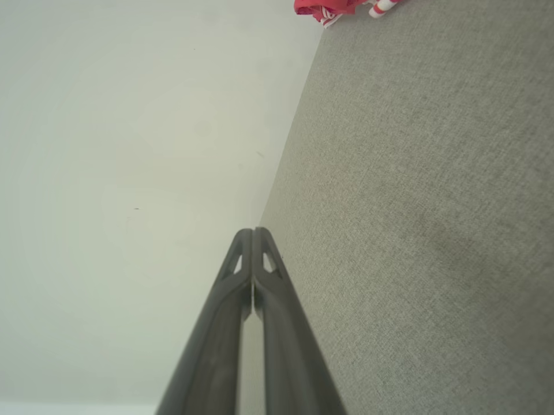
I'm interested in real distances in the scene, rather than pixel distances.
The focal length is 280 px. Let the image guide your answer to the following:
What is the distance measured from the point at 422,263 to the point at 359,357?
7.7 centimetres

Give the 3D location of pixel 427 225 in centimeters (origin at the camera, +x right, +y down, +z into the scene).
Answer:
(8.4, 1.0, 16.1)

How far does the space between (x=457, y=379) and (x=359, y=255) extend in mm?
99

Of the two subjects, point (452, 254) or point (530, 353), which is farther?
point (452, 254)

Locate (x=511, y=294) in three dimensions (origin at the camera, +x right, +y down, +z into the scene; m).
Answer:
(0.096, 0.036, 0.115)

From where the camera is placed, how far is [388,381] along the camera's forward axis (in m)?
0.16

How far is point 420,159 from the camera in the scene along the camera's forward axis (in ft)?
0.59

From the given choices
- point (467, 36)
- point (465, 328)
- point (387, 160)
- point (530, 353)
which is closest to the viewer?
point (530, 353)

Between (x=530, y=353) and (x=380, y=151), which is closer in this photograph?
(x=530, y=353)

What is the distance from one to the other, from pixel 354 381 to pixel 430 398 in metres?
0.06

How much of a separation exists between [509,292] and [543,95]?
8.3 centimetres

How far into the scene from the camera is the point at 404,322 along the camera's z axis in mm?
158

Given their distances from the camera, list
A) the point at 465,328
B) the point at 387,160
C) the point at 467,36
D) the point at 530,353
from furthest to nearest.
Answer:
the point at 387,160, the point at 467,36, the point at 465,328, the point at 530,353

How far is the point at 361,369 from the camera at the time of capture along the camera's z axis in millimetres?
180

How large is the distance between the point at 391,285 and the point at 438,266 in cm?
3.4

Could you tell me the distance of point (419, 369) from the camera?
0.466ft

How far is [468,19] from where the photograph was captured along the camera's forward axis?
168 millimetres

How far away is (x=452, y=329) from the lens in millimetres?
132

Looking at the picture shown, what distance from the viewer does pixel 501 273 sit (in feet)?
0.40

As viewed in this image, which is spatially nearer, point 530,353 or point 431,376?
point 530,353

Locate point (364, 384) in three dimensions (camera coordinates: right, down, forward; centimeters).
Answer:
(5.6, 11.2, 17.4)

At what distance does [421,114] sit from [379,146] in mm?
40

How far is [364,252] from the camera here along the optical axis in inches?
8.17
